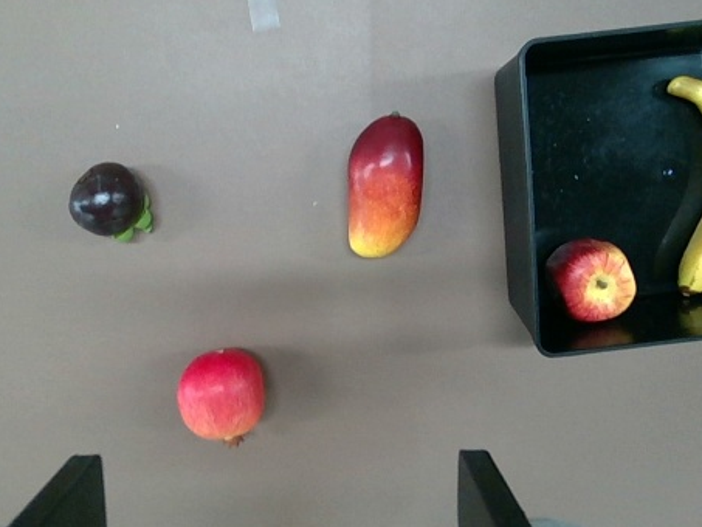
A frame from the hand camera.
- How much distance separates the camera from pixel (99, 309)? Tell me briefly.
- From where the picture was taken, pixel (99, 309) is about 55 cm away.
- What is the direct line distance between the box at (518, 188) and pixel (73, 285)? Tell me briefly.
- The straight-line distance between the box at (518, 188) and pixel (73, 285) is 41 cm.
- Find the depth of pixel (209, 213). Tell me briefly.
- In this image, the depth of pixel (209, 213) is roughly 54 cm.
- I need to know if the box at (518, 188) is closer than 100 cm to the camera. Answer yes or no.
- Yes
